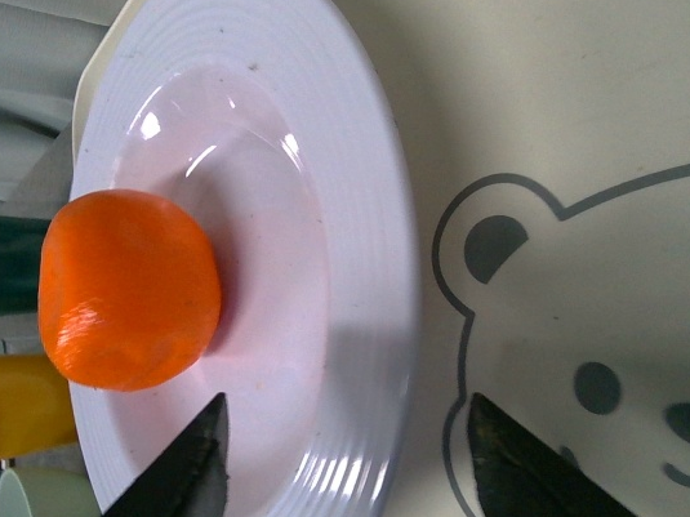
Question: am I lined up on the orange to within 2 cm
(yes/no)
Answer: No.

Question: How far away along the pointing direction is the plate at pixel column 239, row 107 from the gripper fingertips? Round it. Answer in a sentence.
Answer: To be level with the plate, the gripper must still advance 11 cm.

Question: Which way must you shift to be aligned with the plate: left or right? Answer in a sentence.
Answer: To center on the plate, the arm must translate left.

Question: how far is the orange in front of gripper along the direction its pointing
Round it. Answer in a sentence.
Answer: The gripper's remaining advance to be level with the orange is 7 cm.

